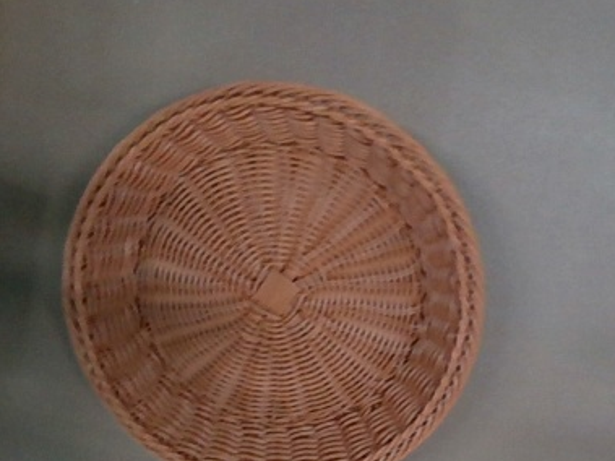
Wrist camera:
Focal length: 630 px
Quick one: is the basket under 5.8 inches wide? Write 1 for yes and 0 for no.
0
